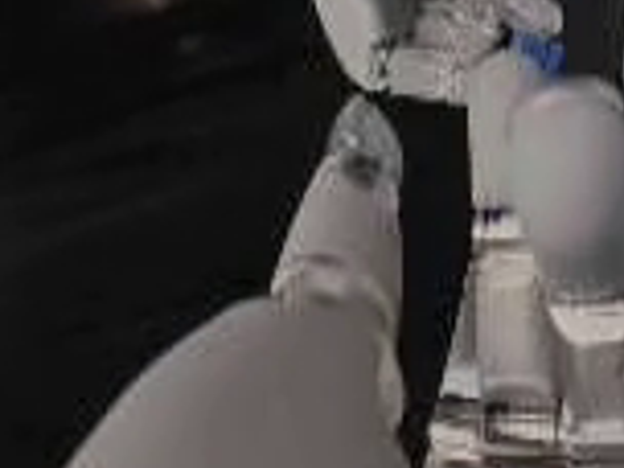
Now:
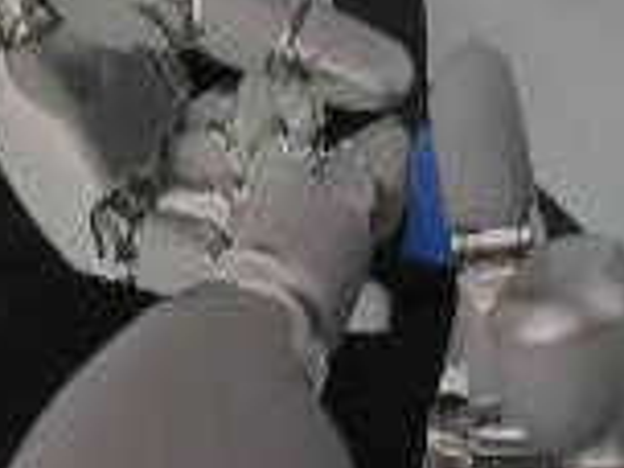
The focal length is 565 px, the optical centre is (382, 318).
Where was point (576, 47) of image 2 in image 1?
out of view
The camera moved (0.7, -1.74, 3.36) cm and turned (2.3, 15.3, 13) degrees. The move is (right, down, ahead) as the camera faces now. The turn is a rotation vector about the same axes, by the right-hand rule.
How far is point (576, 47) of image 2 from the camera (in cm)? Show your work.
Match in image 1: out of view, so can't triangulate
Depth by eye ≈ 23.9 cm
